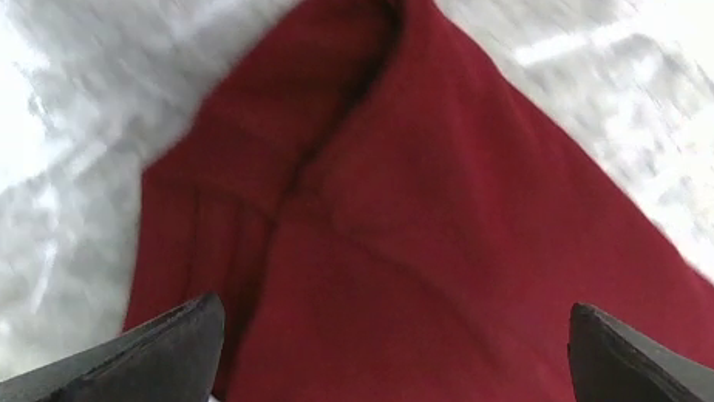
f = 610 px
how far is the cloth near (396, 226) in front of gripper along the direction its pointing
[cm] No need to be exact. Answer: 4
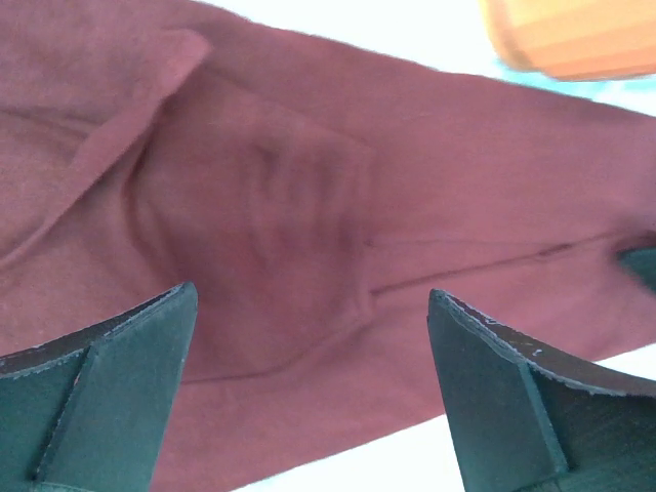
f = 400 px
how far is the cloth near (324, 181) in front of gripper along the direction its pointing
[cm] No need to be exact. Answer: 10
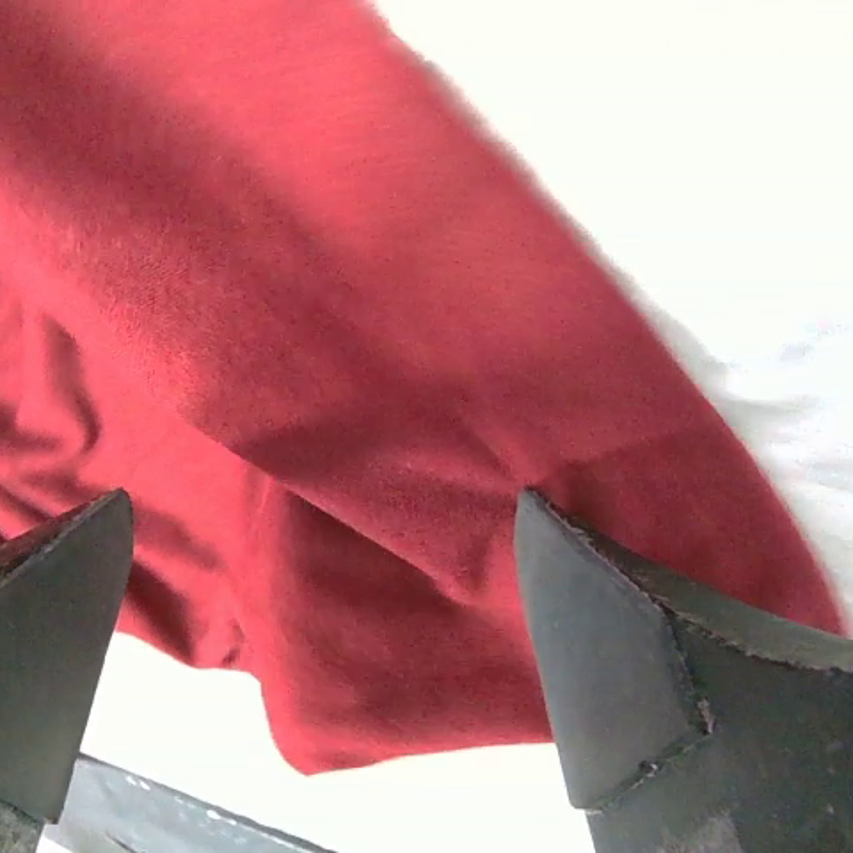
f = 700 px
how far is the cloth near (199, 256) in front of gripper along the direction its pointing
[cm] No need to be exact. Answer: 4
